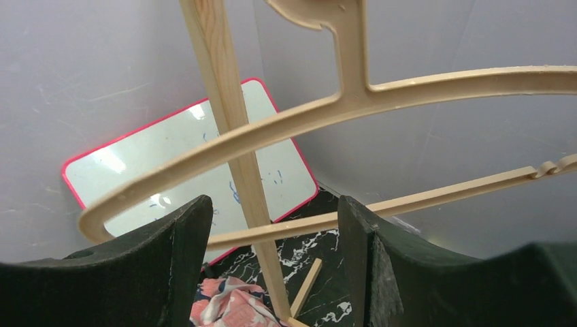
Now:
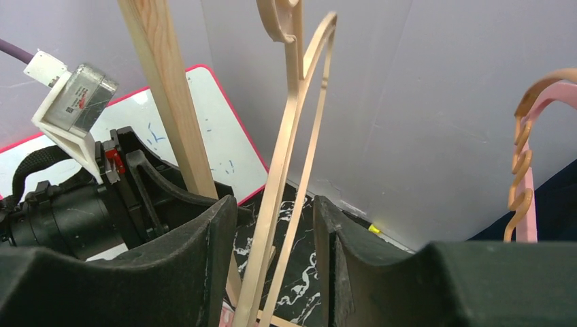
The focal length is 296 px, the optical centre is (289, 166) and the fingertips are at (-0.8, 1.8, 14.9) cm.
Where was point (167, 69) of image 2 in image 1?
[222, 69]
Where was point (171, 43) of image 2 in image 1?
[227, 44]
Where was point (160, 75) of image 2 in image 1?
[215, 74]
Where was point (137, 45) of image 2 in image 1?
[196, 47]
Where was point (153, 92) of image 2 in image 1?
[210, 98]
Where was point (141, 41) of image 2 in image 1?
[199, 41]
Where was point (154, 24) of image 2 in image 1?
[212, 25]
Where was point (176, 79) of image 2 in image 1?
[230, 79]
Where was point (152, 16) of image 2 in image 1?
[210, 17]
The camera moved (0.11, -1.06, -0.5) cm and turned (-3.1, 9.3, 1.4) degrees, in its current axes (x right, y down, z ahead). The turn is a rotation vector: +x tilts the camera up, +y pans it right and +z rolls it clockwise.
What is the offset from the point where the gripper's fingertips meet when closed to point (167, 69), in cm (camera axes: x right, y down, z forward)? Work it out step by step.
Match in image 1: (222, 69)
Lens distortion: small
Corrected for the turn = (222, 69) rotated by (3.1, -9.3, -1.4) degrees = (164, 48)
Shift in y = 48 - 69 = -21 px
Pixels from centre = 48 - 166 = -118 px
Depth = (focal length * move down - pixels from centre * move ahead) / shift = (296 * (-1.06) - (-118) * (-0.5)) / (-21) = (-313.76 - 59) / (-21) = -372.76 / (-21) = 17.8 cm
Right of the camera = (x - centre x) * depth / focal length = (167 - 289) * 17.8 / 296 = -7.3 cm
Down from the camera = (y - centre y) * depth / focal length = (69 - 166) * 17.8 / 296 = -5.8 cm
Offset = (right, down, depth) - fingertips = (-7.3, -5.8, 17.8) - (-0.8, 1.8, 14.9) = (-6.5, -7.6, 2.9) cm
Between the fingers? no
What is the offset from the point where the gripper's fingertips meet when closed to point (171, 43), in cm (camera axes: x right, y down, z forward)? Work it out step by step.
Match in image 1: (227, 44)
Lens distortion: small
Corrected for the turn = (227, 44) rotated by (3.1, -9.3, -1.4) degrees = (169, 20)
Shift in y = 20 - 43 = -23 px
Pixels from centre = 20 - 166 = -146 px
Depth = (focal length * move down - pixels from centre * move ahead) / shift = (296 * (-1.06) - (-146) * (-0.5)) / (-23) = (-313.76 - 73) / (-23) = -386.76 / (-23) = 16.8 cm
Right of the camera = (x - centre x) * depth / focal length = (171 - 289) * 16.8 / 296 = -6.7 cm
Down from the camera = (y - centre y) * depth / focal length = (43 - 166) * 16.8 / 296 = -7.0 cm
Offset = (right, down, depth) - fingertips = (-6.7, -7.0, 16.8) - (-0.8, 1.8, 14.9) = (-5.9, -8.8, 1.9) cm
Between the fingers? no
